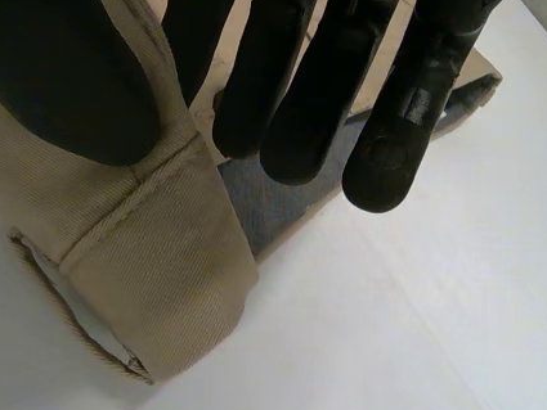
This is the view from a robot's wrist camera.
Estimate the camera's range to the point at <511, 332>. 11.0 inches
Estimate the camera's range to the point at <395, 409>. 8.2 inches
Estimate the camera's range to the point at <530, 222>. 13.9 inches
